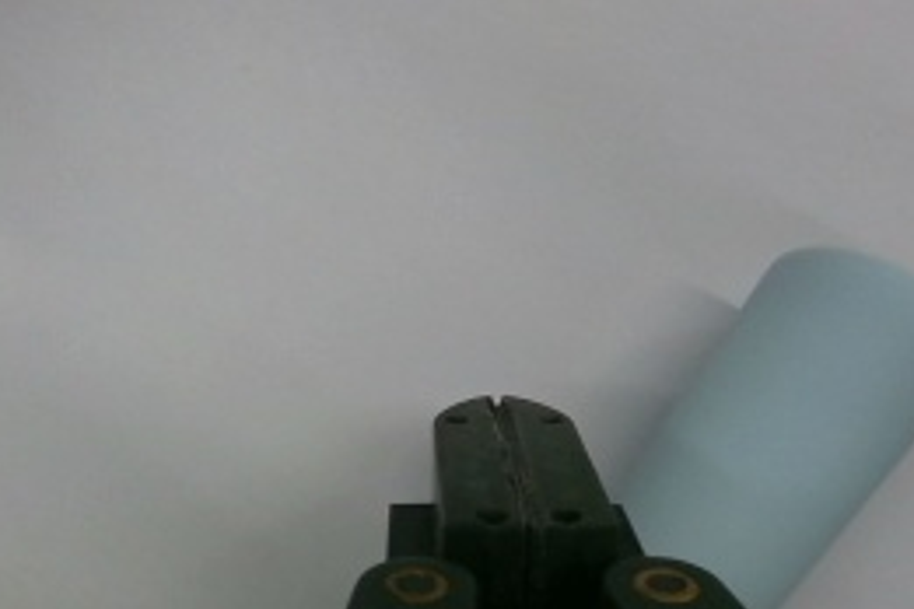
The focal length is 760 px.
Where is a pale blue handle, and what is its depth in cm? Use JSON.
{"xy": [845, 358], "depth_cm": 12.6}
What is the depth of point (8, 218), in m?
0.123
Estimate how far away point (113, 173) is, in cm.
12.5
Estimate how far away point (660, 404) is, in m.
0.123
